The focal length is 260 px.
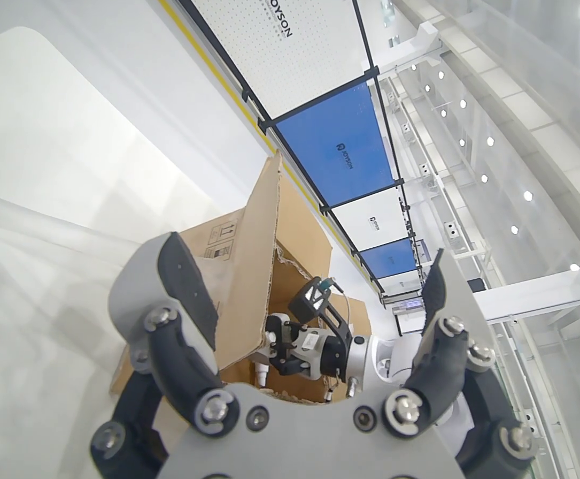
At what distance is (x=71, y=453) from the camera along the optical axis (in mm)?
259

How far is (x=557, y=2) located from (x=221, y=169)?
5.438 metres

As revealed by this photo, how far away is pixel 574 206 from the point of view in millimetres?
3732

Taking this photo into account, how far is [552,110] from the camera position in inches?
147.96

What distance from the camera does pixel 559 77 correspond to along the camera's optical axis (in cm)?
339.1

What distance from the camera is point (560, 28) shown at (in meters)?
3.024

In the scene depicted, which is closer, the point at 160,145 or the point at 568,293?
the point at 160,145

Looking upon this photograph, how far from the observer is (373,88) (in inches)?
83.37

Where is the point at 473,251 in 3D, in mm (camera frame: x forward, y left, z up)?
(5305, -4077, -276)

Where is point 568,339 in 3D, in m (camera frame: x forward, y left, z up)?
(4.307, -5.538, -2.015)

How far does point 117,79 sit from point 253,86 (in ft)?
3.695

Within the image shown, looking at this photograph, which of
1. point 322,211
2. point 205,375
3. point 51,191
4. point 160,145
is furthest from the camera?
point 322,211

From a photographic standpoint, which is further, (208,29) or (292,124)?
(292,124)

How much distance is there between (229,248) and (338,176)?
2.622 metres

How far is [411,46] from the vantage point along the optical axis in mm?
5004

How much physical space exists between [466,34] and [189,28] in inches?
241.44

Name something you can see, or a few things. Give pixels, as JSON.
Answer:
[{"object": "box", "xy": [253, 256]}]

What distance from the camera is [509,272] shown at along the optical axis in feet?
16.105
